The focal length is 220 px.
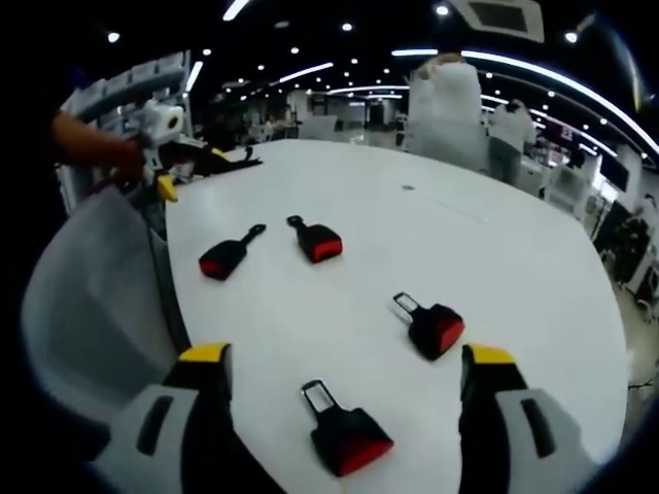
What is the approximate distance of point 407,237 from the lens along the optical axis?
378 millimetres

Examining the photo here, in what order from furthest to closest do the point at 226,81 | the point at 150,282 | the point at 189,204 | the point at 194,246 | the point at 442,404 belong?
the point at 226,81
the point at 189,204
the point at 194,246
the point at 150,282
the point at 442,404

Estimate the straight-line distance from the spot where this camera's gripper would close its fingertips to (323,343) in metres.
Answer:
0.094

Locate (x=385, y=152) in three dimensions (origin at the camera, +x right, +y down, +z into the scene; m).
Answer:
(0.264, -0.542, 1.070)

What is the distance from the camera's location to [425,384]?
169 mm

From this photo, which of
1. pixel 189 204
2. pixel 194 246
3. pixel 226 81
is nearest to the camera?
pixel 194 246

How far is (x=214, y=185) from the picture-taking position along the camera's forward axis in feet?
2.197

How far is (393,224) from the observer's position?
41.5 cm

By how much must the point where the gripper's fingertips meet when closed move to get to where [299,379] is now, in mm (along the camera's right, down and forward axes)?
(-39, 57, 53)

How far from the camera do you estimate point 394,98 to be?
4489 millimetres

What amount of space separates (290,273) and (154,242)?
1.043 feet

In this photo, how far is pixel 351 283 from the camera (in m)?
0.284

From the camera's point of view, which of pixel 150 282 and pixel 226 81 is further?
pixel 226 81

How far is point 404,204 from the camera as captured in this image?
1.637 ft

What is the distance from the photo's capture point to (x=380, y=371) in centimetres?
18.5

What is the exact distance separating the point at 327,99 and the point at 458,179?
226.67 inches

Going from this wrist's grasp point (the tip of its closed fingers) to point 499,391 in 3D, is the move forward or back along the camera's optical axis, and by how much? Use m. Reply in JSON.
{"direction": "back", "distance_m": 0.082}

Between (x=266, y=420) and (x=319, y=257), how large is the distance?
0.223 metres

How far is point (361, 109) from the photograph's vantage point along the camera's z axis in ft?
16.254

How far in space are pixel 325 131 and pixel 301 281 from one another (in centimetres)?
158.6

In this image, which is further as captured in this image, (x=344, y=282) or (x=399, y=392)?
(x=344, y=282)

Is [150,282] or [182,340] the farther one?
[150,282]

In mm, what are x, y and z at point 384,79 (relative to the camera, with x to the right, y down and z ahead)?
(1262, -4570, 4298)

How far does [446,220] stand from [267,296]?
15.56 inches

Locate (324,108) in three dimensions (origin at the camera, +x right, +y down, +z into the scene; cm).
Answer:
(-32.8, -400.5, 508.1)

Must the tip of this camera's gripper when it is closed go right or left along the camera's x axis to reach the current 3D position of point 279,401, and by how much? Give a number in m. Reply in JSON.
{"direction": "left", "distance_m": 0.055}

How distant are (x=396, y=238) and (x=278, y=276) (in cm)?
21.2
